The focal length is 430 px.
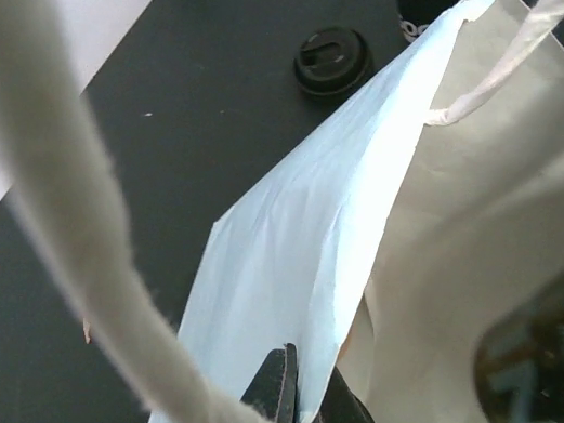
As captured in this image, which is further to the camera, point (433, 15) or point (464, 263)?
point (433, 15)

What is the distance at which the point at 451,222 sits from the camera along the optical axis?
0.29 meters

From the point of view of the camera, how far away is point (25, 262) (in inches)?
19.77

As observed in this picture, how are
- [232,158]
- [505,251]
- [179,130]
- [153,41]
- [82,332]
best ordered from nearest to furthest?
[505,251], [82,332], [232,158], [179,130], [153,41]

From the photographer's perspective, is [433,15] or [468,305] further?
[433,15]

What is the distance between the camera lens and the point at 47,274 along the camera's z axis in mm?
479

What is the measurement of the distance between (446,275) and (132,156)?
1.327ft

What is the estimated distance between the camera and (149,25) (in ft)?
2.29

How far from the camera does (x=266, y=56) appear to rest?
56.4 centimetres

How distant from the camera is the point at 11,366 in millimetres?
431

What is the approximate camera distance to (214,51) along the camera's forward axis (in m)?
0.60

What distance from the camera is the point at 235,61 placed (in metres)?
0.58

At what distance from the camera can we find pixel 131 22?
2.458 feet

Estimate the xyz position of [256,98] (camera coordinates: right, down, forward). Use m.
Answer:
(-0.032, -0.138, 0.527)

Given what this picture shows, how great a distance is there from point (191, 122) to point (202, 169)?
0.273 ft

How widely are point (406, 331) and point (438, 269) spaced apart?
51 mm

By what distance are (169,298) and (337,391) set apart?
1.211 feet

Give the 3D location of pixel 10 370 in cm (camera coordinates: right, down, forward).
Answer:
(-27.4, 16.1, 42.8)

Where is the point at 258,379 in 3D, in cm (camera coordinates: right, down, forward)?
(-0.4, 3.0, 7.5)

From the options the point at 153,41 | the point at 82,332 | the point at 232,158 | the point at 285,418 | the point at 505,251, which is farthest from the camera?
the point at 153,41

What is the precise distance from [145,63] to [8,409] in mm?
477
